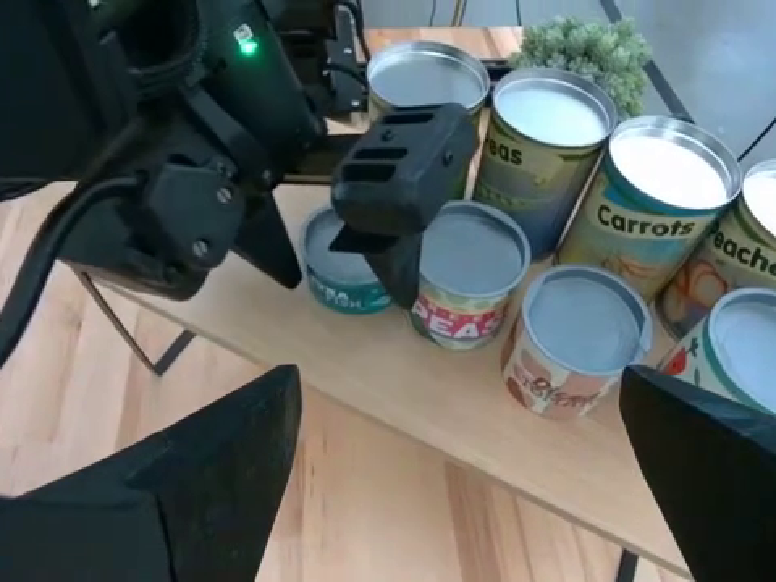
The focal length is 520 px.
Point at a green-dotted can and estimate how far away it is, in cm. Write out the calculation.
Location: (476, 256)
Edge pixels: (433, 341), (495, 208)
Apparent span = √((495 - 433)² + (341 - 208)²) = 147 px
Real span ≈ 8.1 cm
Distance = focal length · real span / apparent span = 520 · 8.1 / 147 = 28.7 cm
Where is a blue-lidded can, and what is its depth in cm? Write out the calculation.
Location: (346, 288)
Edge pixels: (306, 224), (363, 314)
Apparent span = √((363 - 306)² + (314 - 224)²) = 107 px
Real span ≈ 6.3 cm
Distance = focal length · real span / apparent span = 520 · 6.3 / 107 = 30.6 cm
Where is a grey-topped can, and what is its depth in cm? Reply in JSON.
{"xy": [767, 353], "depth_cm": 22.9}
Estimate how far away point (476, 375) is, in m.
0.295
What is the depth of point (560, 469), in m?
0.270
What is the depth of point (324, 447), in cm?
41.0
